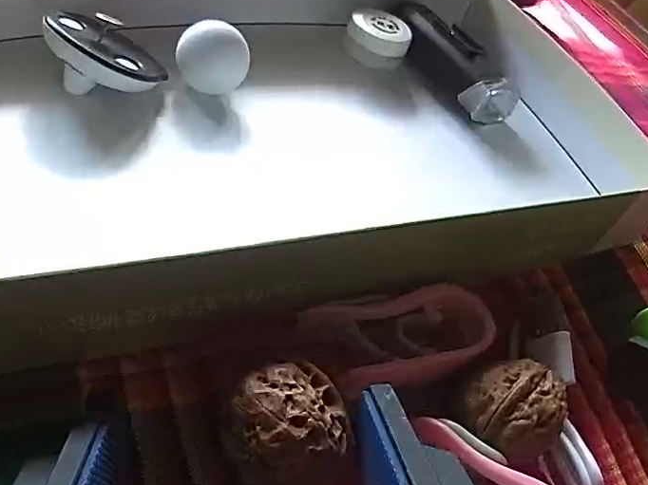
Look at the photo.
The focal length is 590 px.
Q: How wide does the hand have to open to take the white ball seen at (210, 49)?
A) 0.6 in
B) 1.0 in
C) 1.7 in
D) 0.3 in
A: B)
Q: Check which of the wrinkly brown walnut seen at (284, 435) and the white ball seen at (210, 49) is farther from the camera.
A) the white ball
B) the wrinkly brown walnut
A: A)
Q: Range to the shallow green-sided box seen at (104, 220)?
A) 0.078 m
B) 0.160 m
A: B)
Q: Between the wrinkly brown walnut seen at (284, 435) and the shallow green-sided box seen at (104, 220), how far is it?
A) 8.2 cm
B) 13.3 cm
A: A)
